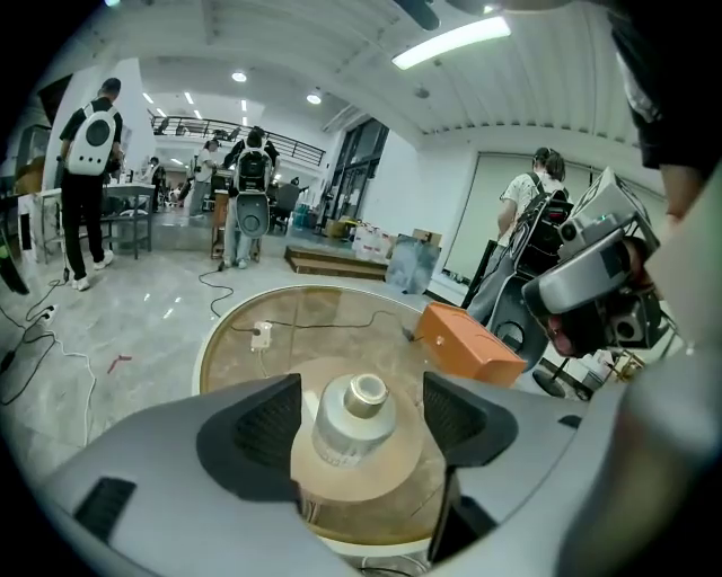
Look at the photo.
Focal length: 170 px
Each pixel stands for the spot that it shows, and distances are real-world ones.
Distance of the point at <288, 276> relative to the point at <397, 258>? approx. 1.60 m
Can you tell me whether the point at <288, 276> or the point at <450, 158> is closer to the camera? the point at <288, 276>
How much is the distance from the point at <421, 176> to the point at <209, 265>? approx. 3.61 m
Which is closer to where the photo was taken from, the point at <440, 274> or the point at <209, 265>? the point at <209, 265>
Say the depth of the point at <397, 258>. approx. 2.57 m
